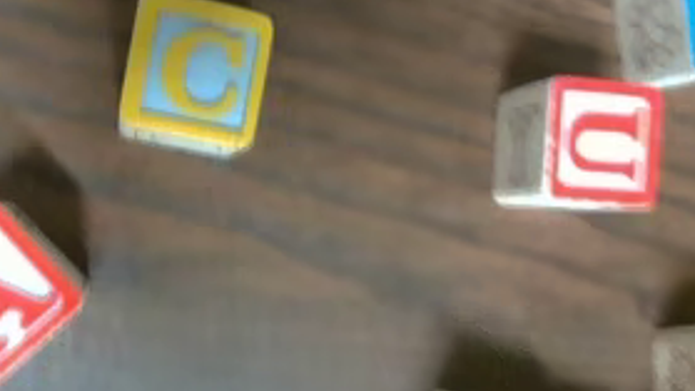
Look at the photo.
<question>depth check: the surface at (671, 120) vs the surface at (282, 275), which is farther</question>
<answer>The surface at (671, 120)</answer>
